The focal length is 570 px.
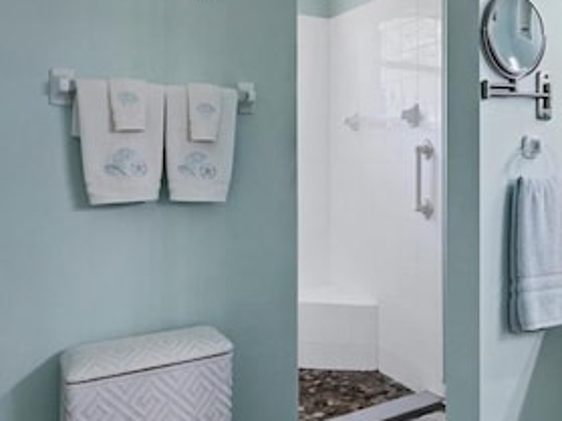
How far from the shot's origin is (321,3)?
374cm

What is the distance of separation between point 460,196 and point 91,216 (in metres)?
1.31

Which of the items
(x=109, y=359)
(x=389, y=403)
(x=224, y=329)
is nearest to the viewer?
(x=109, y=359)

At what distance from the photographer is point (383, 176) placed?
10.5 ft

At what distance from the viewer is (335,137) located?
375 centimetres

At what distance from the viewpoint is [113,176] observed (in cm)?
209

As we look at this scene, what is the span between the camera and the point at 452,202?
143 cm

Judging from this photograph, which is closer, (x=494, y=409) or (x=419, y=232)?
(x=494, y=409)

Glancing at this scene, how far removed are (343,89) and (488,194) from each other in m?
2.37

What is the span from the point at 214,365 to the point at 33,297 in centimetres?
62

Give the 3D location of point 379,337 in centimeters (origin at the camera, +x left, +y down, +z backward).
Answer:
(-59, 72, -330)

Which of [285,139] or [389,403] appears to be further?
[389,403]

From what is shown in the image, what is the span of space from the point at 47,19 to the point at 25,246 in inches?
29.5

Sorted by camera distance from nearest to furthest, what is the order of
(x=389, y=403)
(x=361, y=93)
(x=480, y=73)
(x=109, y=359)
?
(x=480, y=73) < (x=109, y=359) < (x=389, y=403) < (x=361, y=93)

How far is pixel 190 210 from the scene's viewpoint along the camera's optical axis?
7.47ft

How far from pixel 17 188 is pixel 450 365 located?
4.82 feet

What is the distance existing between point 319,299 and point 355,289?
0.23 meters

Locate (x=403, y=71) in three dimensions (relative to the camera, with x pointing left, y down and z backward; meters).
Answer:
(-0.67, -0.75, -2.94)

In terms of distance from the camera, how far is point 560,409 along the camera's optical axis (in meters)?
1.49

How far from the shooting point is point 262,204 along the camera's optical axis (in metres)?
2.39

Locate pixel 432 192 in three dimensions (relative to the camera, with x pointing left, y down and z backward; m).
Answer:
(-0.77, -0.09, -2.79)

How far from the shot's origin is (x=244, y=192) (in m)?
2.36

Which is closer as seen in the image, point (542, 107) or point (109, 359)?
point (542, 107)
